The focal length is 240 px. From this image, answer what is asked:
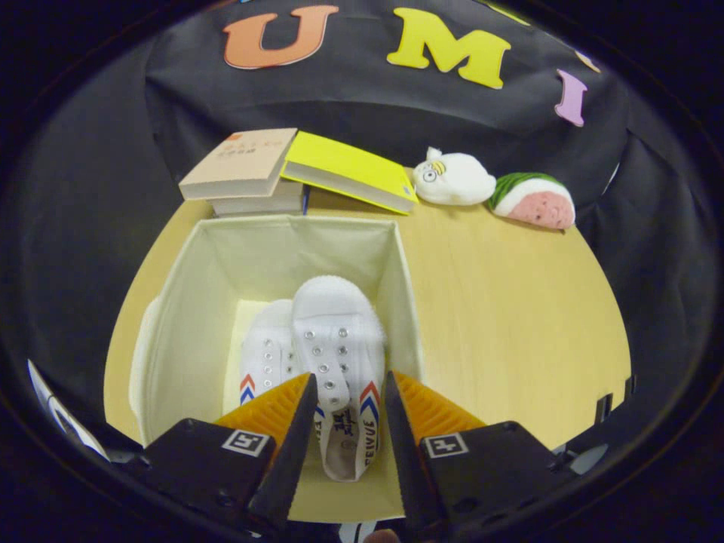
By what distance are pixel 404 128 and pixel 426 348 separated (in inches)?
26.31

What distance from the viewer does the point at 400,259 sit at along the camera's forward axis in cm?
19.7

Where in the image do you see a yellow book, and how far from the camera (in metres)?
(351, 170), 0.411 metres

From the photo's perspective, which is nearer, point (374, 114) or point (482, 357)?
point (482, 357)

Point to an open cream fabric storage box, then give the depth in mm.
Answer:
[193,317], 194 mm

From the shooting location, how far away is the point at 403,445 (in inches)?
2.97

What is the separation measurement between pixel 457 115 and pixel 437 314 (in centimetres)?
66.5

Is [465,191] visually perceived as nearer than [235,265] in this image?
No

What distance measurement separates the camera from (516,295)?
1.224 ft

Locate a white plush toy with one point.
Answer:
(453, 179)

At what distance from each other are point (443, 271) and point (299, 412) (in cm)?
35.1

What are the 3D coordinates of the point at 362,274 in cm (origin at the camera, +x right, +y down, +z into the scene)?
(0.0, 0.4, 26.8)

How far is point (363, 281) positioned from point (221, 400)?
0.808ft

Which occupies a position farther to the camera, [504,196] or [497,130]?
[497,130]

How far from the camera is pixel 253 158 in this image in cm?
35.0

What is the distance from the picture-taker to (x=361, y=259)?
0.821 feet

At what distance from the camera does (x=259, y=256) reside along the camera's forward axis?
0.806ft

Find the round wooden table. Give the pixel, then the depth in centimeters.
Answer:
(517,317), 34.2 centimeters

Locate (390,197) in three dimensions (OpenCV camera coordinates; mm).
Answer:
(53, -159, 432)

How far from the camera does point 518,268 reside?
417 millimetres

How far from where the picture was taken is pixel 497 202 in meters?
0.49

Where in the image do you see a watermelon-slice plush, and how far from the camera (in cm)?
(536,200), 44.4 cm
